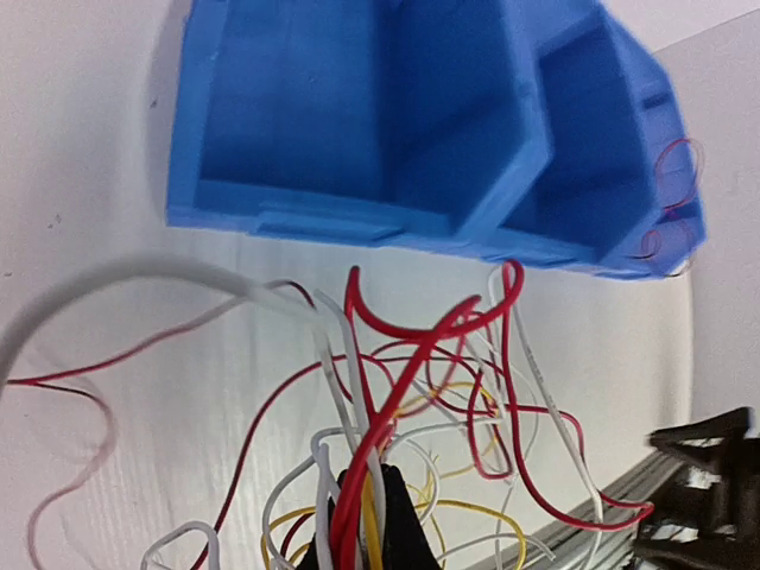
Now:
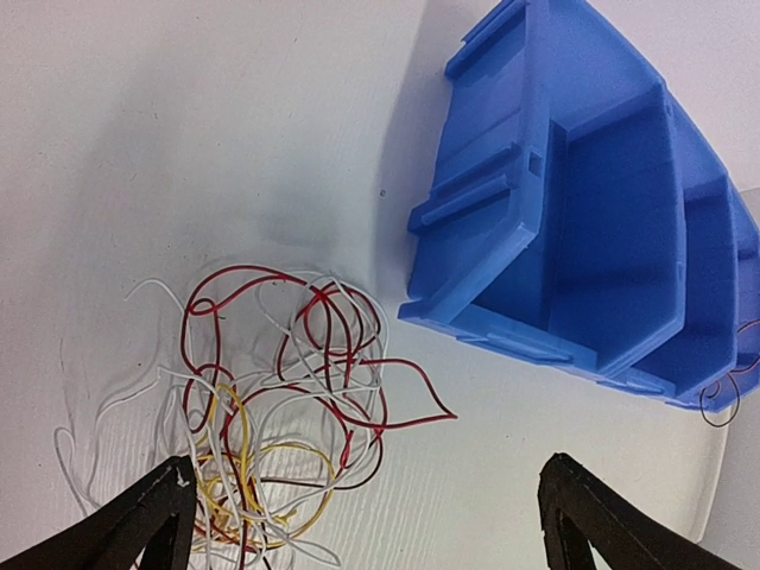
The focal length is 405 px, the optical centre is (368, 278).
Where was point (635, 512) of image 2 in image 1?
on the gripper
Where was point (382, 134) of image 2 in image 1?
[152, 47]
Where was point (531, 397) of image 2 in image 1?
[397, 292]
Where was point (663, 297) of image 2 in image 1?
[508, 122]
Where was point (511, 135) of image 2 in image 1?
out of view
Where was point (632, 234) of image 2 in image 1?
[464, 68]
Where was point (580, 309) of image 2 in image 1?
[424, 172]
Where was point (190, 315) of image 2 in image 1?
out of view
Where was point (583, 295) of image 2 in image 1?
[425, 155]
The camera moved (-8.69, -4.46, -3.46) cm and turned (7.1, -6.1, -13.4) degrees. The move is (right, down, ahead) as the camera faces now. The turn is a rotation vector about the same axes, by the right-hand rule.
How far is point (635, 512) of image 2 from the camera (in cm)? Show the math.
Match in image 1: it moves with the camera, so can't triangulate
Estimated depth ≈ 6.0 cm
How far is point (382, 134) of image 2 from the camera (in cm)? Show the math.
Match in image 1: (152, 47)
Lens distortion: too large to triangulate
Estimated depth ≈ 26.0 cm
